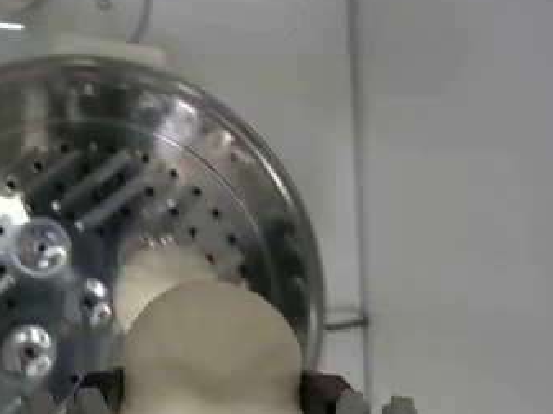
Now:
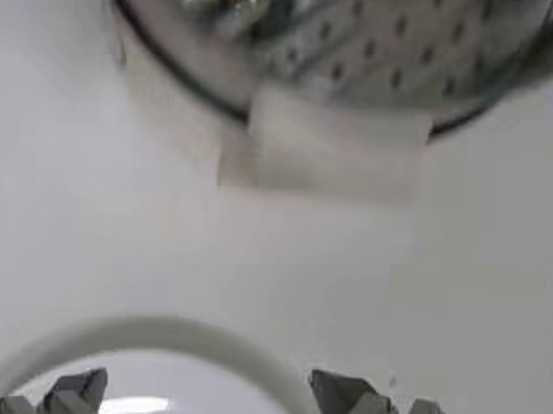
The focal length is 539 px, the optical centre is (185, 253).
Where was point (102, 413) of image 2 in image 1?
out of view
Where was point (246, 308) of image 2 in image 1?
out of view
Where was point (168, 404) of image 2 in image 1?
out of view
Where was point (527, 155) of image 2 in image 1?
out of view
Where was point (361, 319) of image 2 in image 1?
out of view
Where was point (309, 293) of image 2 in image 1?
out of view
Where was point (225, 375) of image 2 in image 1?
out of view
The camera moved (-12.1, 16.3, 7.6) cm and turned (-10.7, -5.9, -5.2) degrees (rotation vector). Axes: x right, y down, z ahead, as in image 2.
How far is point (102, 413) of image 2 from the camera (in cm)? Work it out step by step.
Same point in image 1: out of view, so can't triangulate
Depth ≈ 41.6 cm
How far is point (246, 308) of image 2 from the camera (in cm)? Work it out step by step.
Same point in image 1: out of view, so can't triangulate
Depth ≈ 44.0 cm
